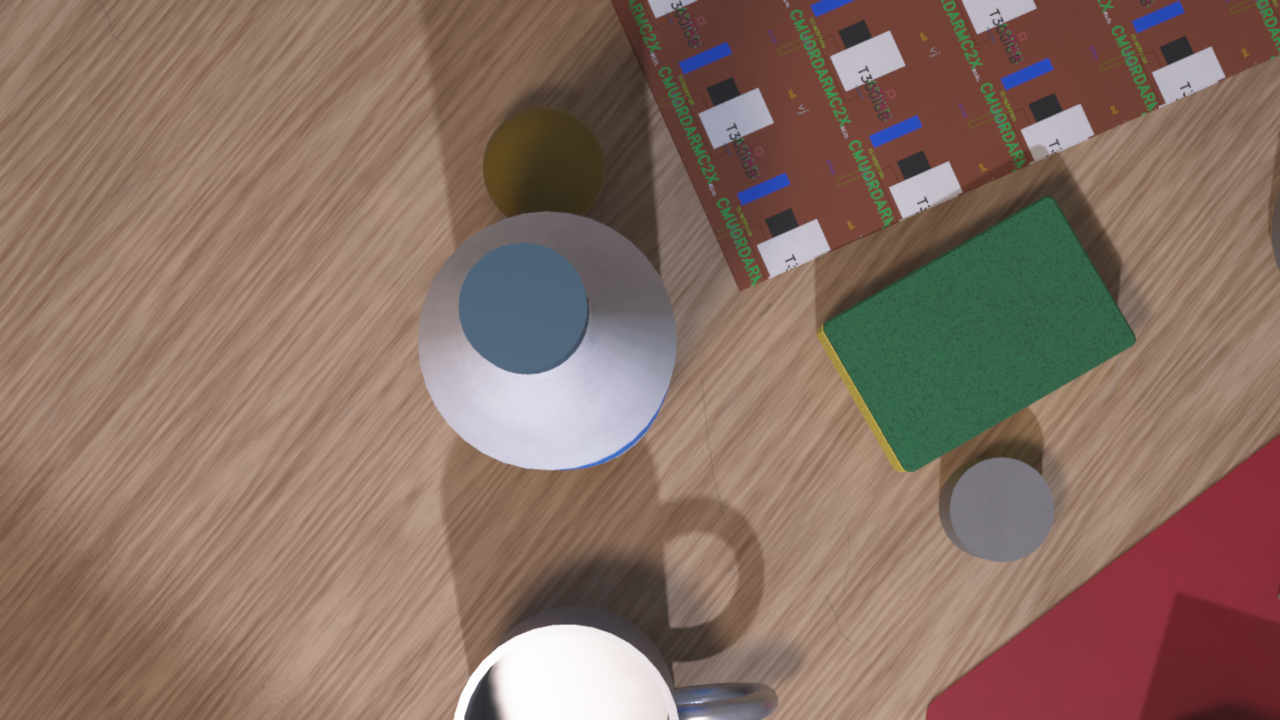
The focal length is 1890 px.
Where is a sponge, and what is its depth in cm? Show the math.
Position in the image: (975, 335)
Edge pixels: (856, 404), (1094, 267)
Apparent size = sqrt((1094 - 856)^2 + (404 - 267)^2) = 275 px
Real size: about 10.3 cm
Depth = focal length * real size / apparent size = 1890 * 10.3 / 275 = 70.8 cm
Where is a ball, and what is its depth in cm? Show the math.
Position in the image: (544, 163)
Edge pixels: (483, 162), (604, 160)
Apparent size = sqrt((604 - 483)^2 + (162 - 160)^2) = 121 px
Real size: about 4.5 cm
Depth = focal length * real size / apparent size = 1890 * 4.5 / 121 = 70.3 cm
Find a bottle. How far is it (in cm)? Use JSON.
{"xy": [548, 342], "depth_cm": 43.9}
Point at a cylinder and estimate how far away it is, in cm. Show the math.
Position in the image: (996, 509)
Edge pixels: (939, 509), (1053, 509)
Apparent size = 1053 - 939 = 114 px
Real size: about 4.2 cm
Depth = focal length * real size / apparent size = 1890 * 4.2 / 114 = 69.6 cm
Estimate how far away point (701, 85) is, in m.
0.736
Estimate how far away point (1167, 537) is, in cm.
73.5
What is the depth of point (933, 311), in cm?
70.8
